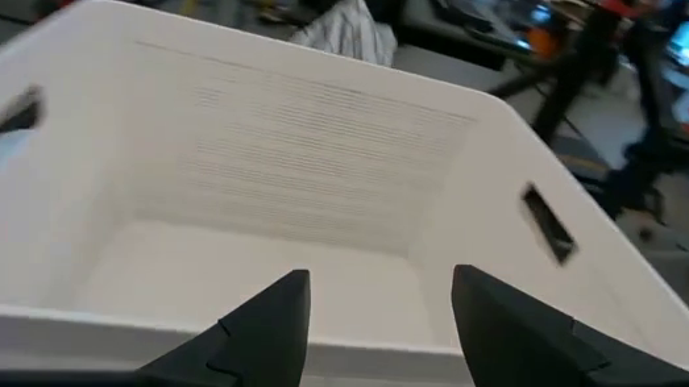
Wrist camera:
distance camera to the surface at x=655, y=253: 2108 mm.
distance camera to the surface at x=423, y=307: 460 mm.
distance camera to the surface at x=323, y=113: 411 mm.
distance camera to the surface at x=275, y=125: 414 mm.
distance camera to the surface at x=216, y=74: 384 mm.
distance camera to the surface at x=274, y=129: 415 mm.
